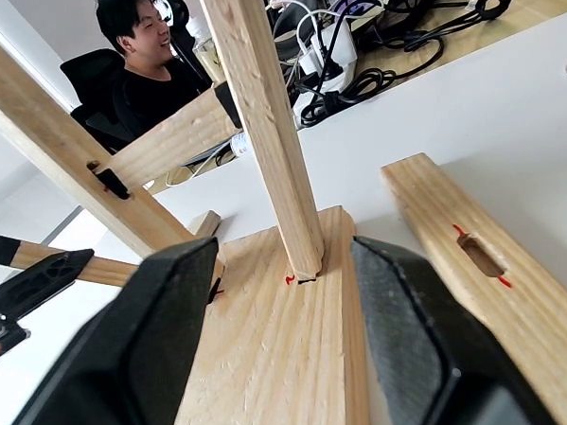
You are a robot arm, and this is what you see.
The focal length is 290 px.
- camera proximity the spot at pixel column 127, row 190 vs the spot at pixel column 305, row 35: The spot at pixel column 127, row 190
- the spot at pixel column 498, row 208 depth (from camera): 7 inches
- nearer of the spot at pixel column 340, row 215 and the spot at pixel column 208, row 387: The spot at pixel column 208, row 387
